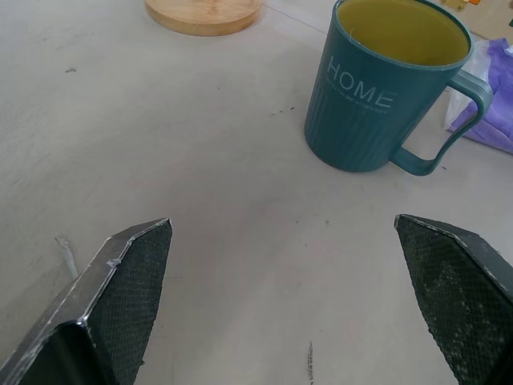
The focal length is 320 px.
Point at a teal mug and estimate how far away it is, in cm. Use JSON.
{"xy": [394, 66], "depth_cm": 15.5}
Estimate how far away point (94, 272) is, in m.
0.065
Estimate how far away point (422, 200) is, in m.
0.217
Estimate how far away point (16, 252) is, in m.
0.172
